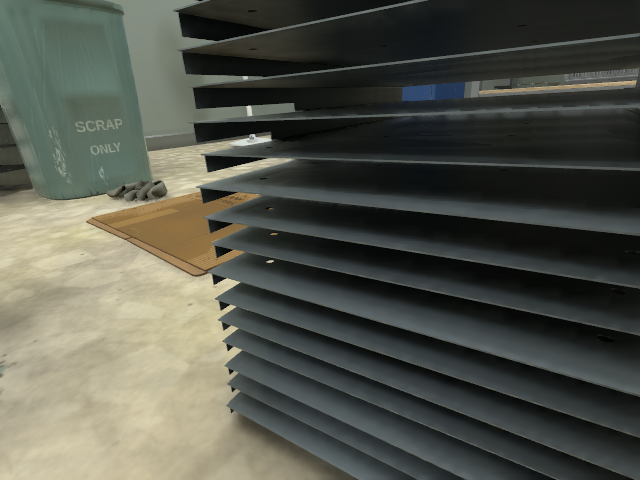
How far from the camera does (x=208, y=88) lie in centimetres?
21.8

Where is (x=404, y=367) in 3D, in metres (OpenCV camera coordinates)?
(0.048, 0.072, 0.201)

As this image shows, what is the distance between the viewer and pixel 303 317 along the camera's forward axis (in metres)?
0.220

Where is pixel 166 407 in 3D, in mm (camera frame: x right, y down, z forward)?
(-133, 146, 310)

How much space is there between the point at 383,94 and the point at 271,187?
29.2cm

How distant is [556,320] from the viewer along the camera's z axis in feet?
0.556

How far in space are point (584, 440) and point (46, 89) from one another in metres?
1.332

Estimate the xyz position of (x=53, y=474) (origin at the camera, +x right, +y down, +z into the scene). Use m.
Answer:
(-0.193, 0.169, 0.258)

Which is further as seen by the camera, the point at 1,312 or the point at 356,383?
the point at 1,312

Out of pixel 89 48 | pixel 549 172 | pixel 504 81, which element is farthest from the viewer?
pixel 504 81

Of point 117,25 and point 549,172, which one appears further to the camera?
point 117,25

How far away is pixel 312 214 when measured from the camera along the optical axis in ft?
0.726

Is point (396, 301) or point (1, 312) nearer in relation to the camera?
point (396, 301)

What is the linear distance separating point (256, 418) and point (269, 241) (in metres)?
0.139

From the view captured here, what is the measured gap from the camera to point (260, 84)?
0.721ft

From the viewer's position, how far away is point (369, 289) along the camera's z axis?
20.8 centimetres

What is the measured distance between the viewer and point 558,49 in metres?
0.126

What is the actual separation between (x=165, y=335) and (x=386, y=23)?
385 mm

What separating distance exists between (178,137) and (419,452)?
8.891 feet

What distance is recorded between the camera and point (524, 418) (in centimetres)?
16.5

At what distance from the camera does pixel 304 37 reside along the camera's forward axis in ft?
0.607

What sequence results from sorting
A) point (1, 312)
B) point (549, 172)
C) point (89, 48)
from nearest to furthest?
point (549, 172) < point (1, 312) < point (89, 48)

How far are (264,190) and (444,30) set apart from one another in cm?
13.0
